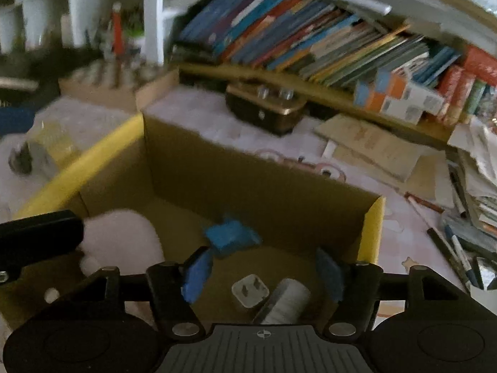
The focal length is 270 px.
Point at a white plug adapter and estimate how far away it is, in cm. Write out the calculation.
Location: (249, 292)
Edges: (234, 301), (264, 283)
Apparent size = sqrt((264 - 234)^2 + (301 - 283)^2) = 35 px
True size ≈ 3.0 cm
Depth = focal length * true size / apparent size = 270 * 3.0 / 35 = 23.1 cm
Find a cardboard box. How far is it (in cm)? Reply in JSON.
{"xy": [264, 191], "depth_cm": 23.5}
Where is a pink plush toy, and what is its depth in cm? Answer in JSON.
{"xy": [125, 240], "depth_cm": 18.9}
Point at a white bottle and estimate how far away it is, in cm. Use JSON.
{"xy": [285, 302], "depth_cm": 21.2}
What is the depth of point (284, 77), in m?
0.553
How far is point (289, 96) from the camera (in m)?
0.437
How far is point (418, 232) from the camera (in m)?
0.328
